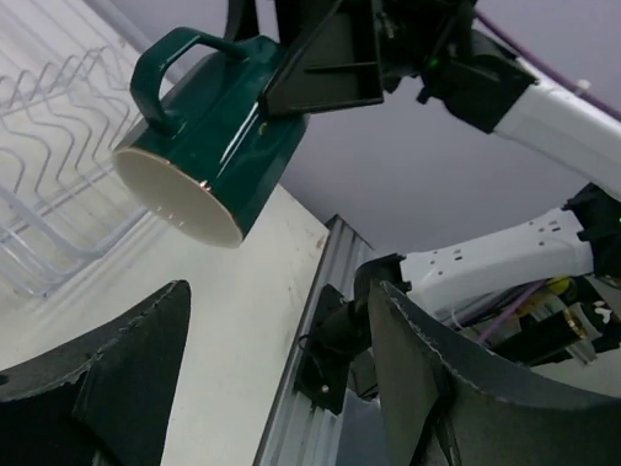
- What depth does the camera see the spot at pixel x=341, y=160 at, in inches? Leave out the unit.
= 32.6
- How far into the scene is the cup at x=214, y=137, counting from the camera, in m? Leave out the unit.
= 0.245
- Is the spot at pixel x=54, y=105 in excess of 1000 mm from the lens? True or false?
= false
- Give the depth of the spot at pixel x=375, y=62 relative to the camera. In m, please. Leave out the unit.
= 0.287
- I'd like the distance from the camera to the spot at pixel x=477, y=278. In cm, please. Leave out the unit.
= 52.3
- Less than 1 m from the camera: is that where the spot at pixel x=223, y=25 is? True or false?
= true
